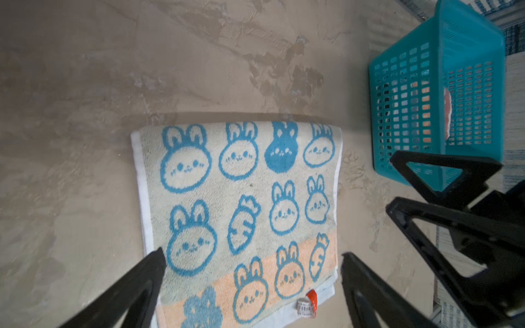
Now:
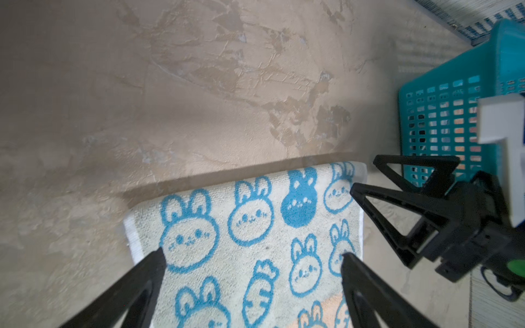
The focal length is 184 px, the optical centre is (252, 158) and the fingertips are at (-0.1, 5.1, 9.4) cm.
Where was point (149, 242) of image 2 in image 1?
[149, 156]
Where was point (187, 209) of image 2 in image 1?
[185, 136]
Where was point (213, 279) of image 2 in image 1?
[203, 202]
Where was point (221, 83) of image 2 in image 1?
[206, 29]
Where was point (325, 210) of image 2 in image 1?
[303, 162]
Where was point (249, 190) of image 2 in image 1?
[238, 128]
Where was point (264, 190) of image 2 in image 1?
[251, 131]
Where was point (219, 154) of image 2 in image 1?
[203, 91]
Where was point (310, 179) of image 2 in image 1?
[291, 130]
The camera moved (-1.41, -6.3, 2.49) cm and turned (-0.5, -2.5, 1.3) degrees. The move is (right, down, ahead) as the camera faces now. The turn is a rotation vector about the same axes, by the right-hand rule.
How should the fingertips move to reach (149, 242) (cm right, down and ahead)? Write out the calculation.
Match in image 1: (149, 156)
Lens distortion: small
Corrected for the turn = (149, 156) rotated by (0.5, 2.5, -1.3) degrees = (159, 157)
Disparity in y = 157 − 242 = -85 px
Pixels from centre = 157 − 158 = -1 px
Depth = (focal length × move down − pixels from centre × move ahead) ÷ disparity = (184 × (-6.3) − (-1) × 2.49) ÷ (-85) = (-1159.2 − (-2.49)) ÷ (-85) = -1156.71 ÷ (-85) = 13.6 cm
Right of the camera ≈ -7.6 cm
Down from the camera ≈ 5.8 cm
From the fingertips = (right, down, depth) − fingertips = (-7.6, 5.8, 13.6) − (-0.1, 5.1, 9.4) = (-7.5, 0.7, 4.2) cm
Between the fingers? no
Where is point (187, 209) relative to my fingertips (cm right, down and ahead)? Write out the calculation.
Match in image 1: (185, 136)
Lens distortion: small
Corrected for the turn = (185, 136) rotated by (0.5, 2.5, -1.3) degrees = (193, 136)
Disparity in y = 136 − 209 = -73 px
Pixels from centre = 136 − 158 = -22 px
Depth = (focal length × move down − pixels from centre × move ahead) ÷ disparity = (184 × (-6.3) − (-22) × 2.49) ÷ (-73) = (-1159.2 − (-54.78)) ÷ (-73) = -1104.42 ÷ (-73) = 15.1 cm
Right of the camera ≈ -5.4 cm
Down from the camera ≈ 4.0 cm
From the fingertips = (right, down, depth) − fingertips = (-5.4, 4.0, 15.1) − (-0.1, 5.1, 9.4) = (-5.3, -1.1, 5.7) cm
Between the fingers? no
